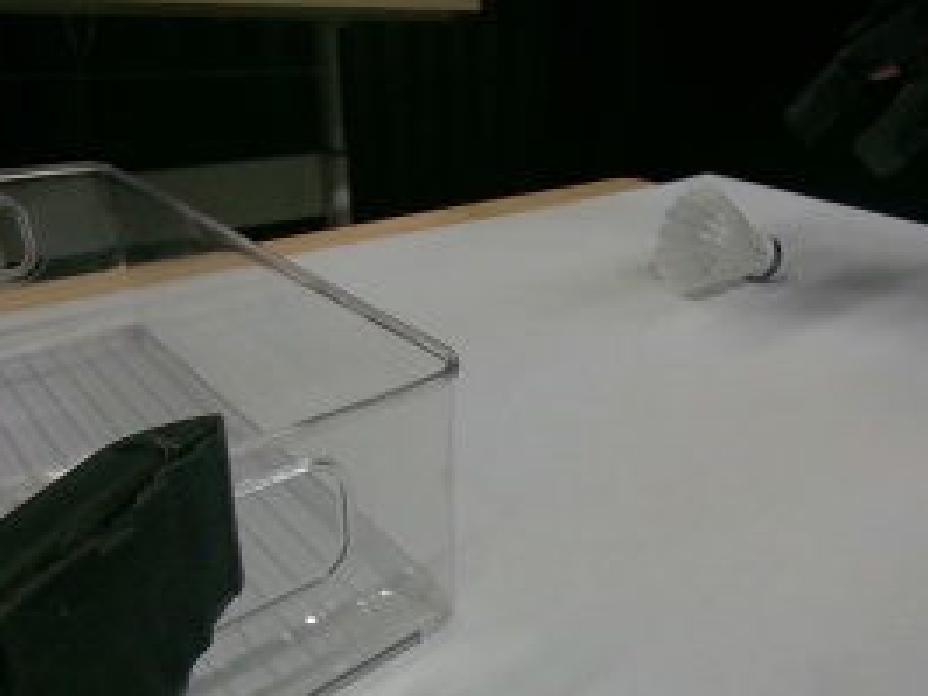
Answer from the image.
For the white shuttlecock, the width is 7.1 centimetres.
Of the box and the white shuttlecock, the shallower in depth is the box.
